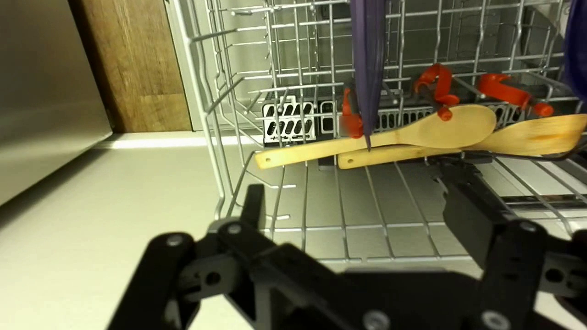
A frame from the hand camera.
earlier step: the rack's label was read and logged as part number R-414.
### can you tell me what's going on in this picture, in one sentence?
a black gripper is reaching toward a wire dishwasher rack holding wooden utensils, some red-orange clips and something purple.

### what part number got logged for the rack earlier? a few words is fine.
part number R-414

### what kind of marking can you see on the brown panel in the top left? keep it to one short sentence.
it has a wood grain pattern with darker streaks.

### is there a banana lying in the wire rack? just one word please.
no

### So how far is the pale wooden spoon located at [458, 126] from the pale wooden spatula located at [536, 134]? No need to be exact. Don't use digits.
nine centimetres

